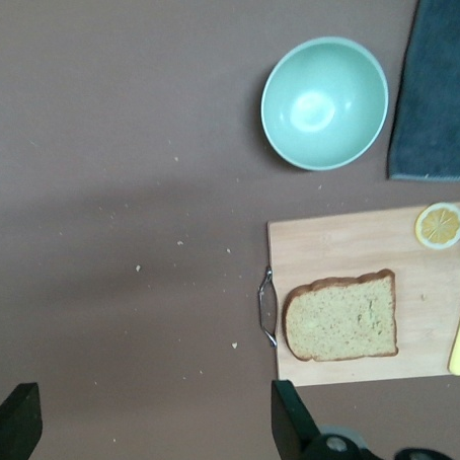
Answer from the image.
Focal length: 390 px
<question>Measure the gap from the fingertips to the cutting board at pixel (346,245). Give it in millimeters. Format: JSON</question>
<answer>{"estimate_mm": 401}</answer>
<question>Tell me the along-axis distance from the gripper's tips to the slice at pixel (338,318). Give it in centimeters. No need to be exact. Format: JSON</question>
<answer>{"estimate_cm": 33}</answer>
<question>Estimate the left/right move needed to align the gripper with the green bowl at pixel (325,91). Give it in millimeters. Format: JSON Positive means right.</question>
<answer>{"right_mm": 178}</answer>
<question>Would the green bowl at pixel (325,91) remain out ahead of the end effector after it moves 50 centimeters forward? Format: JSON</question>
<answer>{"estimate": false}</answer>
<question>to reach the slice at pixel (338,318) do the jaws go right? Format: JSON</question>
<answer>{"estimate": true}</answer>
